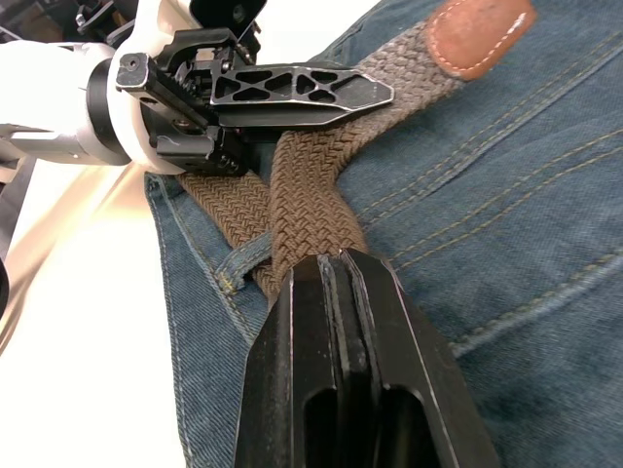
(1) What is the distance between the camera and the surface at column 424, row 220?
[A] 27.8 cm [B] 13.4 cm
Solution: [B]
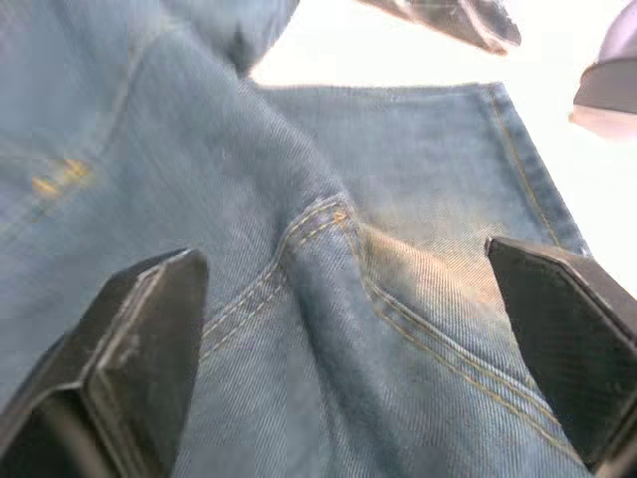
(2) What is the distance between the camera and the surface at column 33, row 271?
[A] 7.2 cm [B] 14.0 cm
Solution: [B]
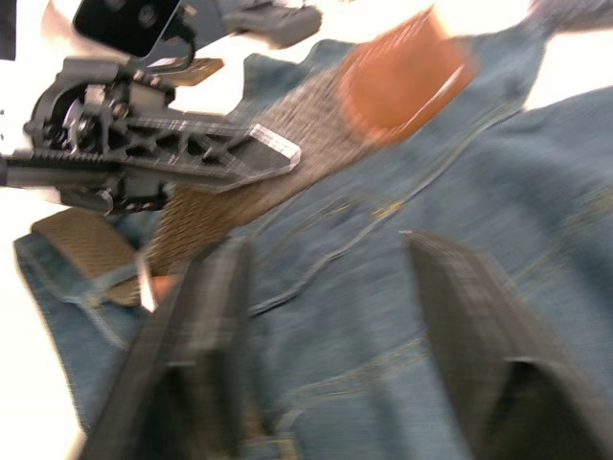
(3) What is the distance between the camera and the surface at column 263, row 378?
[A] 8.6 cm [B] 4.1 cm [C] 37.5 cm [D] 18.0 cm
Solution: [D]
